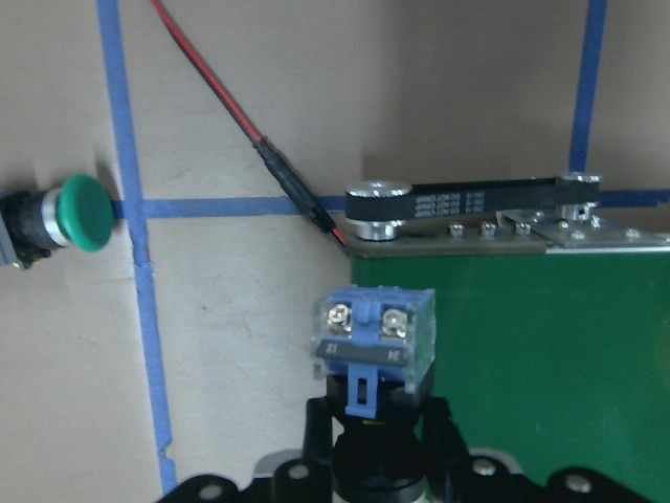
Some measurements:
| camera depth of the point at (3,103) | 241 mm. |
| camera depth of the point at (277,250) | 269 mm. |
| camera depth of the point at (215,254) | 268 mm. |
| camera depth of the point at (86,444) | 298 mm. |
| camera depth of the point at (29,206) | 231 mm. |
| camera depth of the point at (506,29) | 243 mm. |
